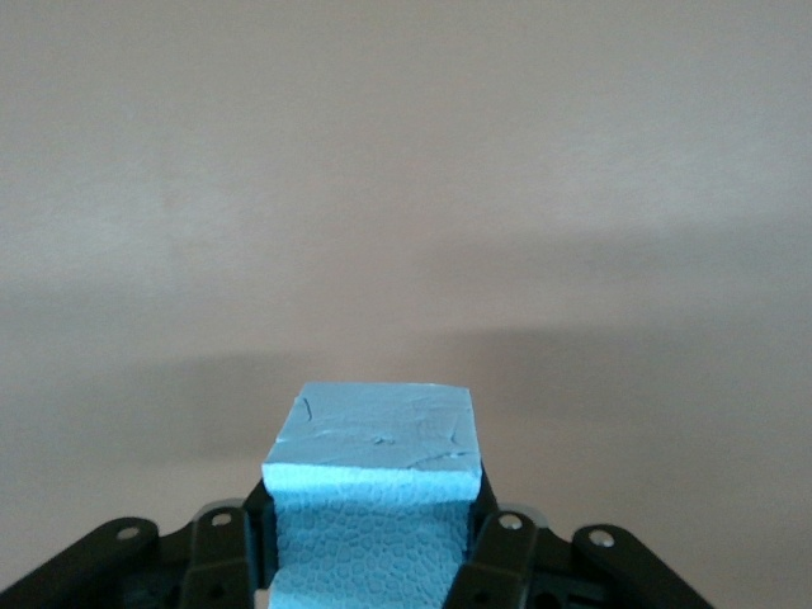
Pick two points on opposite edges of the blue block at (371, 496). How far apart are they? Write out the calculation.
True size ~ 4.9 cm
Edge pixels: (272, 496), (476, 496)
Size in the image = 476 - 272 = 204 px
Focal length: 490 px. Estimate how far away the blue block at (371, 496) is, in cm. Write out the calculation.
Depth = focal length * true size / size in the image = 490 * 4.9 / 204 = 11.8 cm
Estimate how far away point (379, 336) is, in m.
0.338
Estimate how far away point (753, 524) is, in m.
0.366
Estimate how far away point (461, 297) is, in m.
0.336
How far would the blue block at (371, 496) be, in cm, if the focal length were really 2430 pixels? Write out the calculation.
Depth = focal length * true size / size in the image = 2430 * 4.9 / 204 = 58.4 cm
